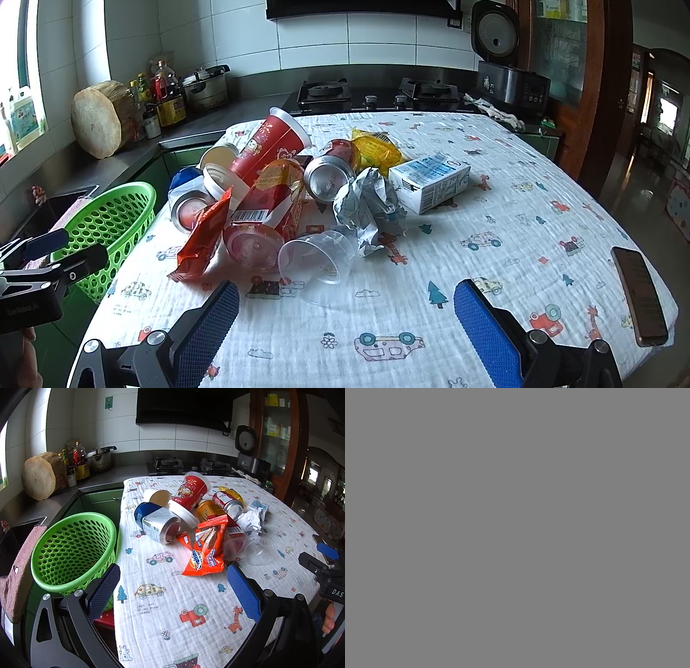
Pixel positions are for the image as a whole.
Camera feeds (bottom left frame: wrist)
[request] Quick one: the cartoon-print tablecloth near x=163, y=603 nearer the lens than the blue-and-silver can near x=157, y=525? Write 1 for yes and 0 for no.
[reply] 1
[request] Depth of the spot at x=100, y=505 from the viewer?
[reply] approx. 71.6 centimetres
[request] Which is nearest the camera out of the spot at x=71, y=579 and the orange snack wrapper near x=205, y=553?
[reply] the orange snack wrapper near x=205, y=553
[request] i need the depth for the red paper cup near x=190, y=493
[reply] approx. 34.3 centimetres
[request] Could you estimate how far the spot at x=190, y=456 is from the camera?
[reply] approx. 116.1 centimetres
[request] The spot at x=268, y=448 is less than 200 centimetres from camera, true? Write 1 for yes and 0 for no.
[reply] 1
